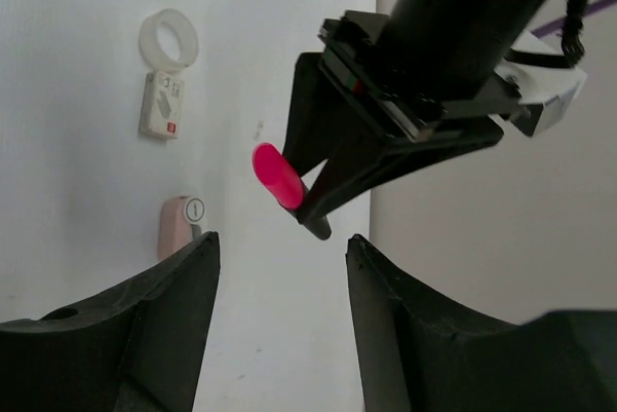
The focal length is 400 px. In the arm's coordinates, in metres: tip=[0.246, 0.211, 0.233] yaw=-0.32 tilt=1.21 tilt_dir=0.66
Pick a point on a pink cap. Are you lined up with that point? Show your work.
Pink cap: at (273, 170)
Going straight down, the gripper lands at: (22, 221)
Offset right in the image ~ 0.045 m
Offset up in the image ~ 0.031 m
Image right, in the arm's axes = (cos(yaw), sin(yaw)) = (cos(-0.32), sin(-0.32)) = (0.949, -0.315)
Image up, in the arm's axes = (-sin(yaw), cos(yaw)) = (0.315, 0.949)
Move = offset right * image right + offset up * image up = 0.045 * (0.949, -0.315) + 0.031 * (0.315, 0.949) = (0.052, 0.015) m
Target = tip + move = (0.246, 0.211) + (0.052, 0.015) = (0.298, 0.226) m
Distance to move = sqrt(0.052**2 + 0.015**2) = 0.054 m
Lined up (within 0.02 m)? 0.054 >= 0.02, so no
